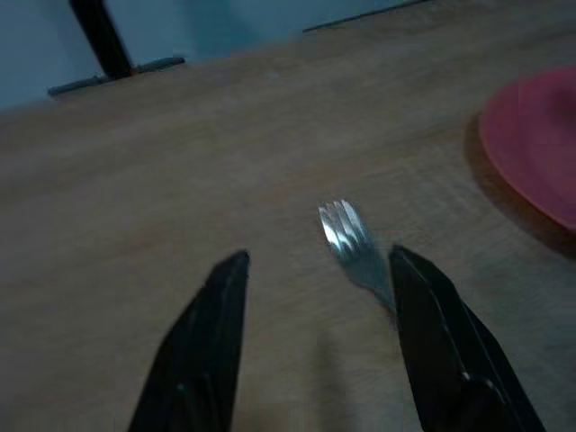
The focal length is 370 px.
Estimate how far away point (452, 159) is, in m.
0.247
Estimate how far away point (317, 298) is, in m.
0.189
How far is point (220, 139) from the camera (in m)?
0.287
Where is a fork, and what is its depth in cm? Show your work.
Position in the image: (355, 251)
Opposite edges: (342, 267), (376, 249)
Size in the image = sqrt((376 - 342)**2 + (267 - 249)**2) = 38 px
Real size ~ 2.1 cm
Distance = focal length * real size / size in the image = 370 * 2.1 / 38 = 20.4 cm
